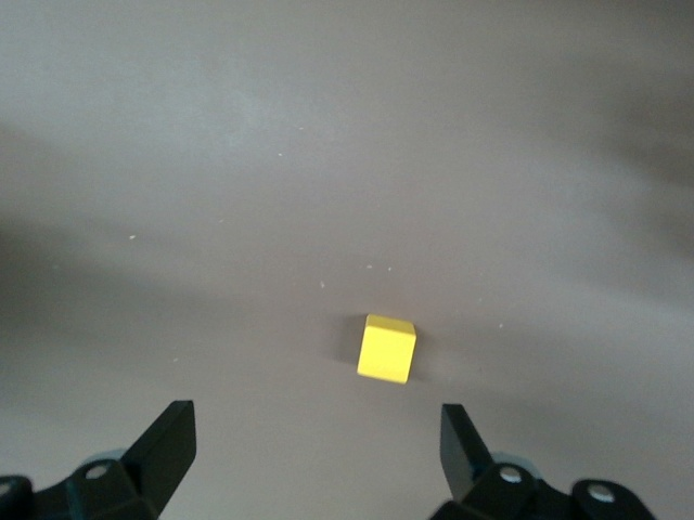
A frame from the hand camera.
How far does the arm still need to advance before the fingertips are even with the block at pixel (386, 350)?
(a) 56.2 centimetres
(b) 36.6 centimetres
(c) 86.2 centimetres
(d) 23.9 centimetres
d
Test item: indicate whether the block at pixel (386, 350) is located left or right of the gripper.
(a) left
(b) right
b
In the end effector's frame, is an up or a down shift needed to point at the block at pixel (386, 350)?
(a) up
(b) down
b
